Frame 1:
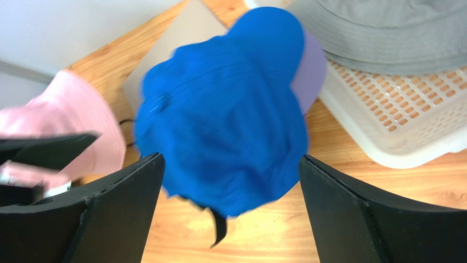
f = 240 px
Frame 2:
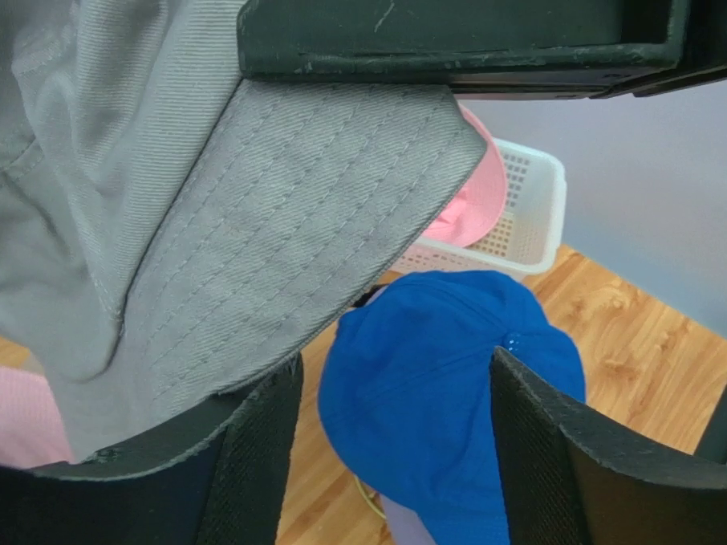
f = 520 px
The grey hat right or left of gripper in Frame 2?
left
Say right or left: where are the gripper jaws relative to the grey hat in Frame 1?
left
